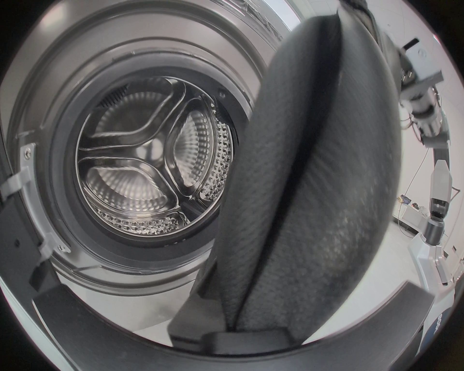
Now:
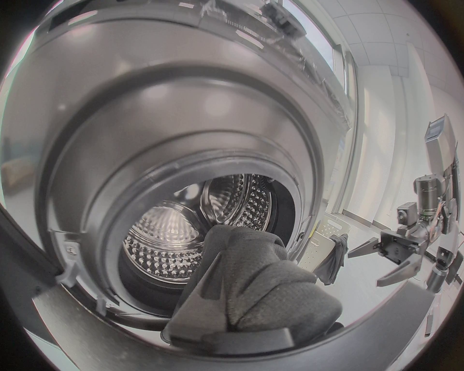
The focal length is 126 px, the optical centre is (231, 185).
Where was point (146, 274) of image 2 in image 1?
[103, 221]
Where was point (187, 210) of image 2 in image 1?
[153, 169]
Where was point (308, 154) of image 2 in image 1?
[258, 79]
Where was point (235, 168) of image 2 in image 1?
[183, 63]
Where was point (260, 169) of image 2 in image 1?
[207, 71]
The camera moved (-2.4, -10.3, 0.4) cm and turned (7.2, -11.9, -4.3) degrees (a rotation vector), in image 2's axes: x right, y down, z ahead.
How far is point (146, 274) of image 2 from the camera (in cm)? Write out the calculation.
In image 1: (103, 221)
Lens distortion: too large to triangulate
Depth by eye ~ 17.8 cm
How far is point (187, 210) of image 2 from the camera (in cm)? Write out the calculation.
In image 1: (153, 169)
Lens distortion: too large to triangulate
Depth by eye ~ 42.1 cm
